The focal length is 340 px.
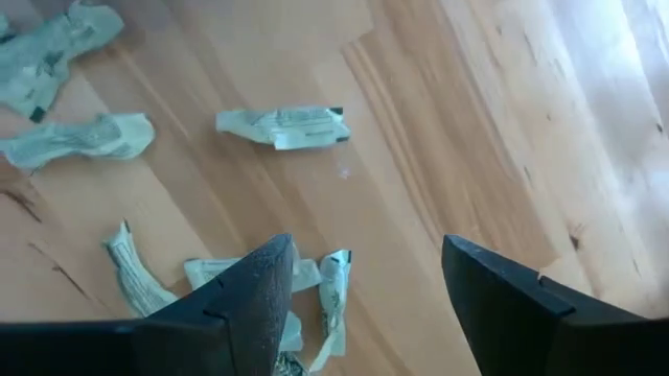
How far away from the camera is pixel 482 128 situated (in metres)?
0.19

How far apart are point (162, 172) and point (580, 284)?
0.25 m

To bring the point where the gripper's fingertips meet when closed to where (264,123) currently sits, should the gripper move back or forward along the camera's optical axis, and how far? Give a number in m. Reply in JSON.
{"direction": "forward", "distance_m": 0.041}

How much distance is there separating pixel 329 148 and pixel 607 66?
6.85 inches

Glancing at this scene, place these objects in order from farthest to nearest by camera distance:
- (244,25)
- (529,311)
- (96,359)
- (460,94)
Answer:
(460,94), (244,25), (529,311), (96,359)

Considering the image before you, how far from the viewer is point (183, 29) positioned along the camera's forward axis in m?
0.15

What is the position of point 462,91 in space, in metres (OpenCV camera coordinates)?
(0.066, -0.053, 0.181)

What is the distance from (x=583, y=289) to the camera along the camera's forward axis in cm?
21.3

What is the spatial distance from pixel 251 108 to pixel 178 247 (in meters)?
0.07

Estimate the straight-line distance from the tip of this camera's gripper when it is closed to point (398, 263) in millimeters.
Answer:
82

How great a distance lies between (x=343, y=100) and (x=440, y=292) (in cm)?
12.0

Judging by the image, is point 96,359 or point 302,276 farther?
point 302,276

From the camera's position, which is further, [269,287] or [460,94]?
[460,94]

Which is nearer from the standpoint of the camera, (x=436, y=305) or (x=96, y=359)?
(x=96, y=359)

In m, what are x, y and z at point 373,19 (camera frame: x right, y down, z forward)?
(0.017, -0.085, 0.167)

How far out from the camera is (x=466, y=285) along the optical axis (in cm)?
8.9

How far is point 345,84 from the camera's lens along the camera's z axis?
0.551ft

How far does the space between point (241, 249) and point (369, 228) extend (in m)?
0.07

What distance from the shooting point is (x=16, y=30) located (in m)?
0.14

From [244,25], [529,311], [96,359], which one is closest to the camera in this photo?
[96,359]

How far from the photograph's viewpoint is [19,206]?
0.14 metres

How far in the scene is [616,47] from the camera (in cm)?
19.8

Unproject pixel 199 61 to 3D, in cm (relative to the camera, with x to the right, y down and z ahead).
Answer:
(-6.4, -5.9, 15.3)

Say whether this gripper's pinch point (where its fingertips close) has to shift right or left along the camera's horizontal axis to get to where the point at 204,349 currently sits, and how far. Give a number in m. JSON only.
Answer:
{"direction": "left", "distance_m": 0.031}

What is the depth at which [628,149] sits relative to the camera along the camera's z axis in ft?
0.68

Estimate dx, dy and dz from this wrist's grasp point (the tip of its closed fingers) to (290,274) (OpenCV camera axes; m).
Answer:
(-0.025, 0.007, -0.009)

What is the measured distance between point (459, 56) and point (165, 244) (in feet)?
0.58
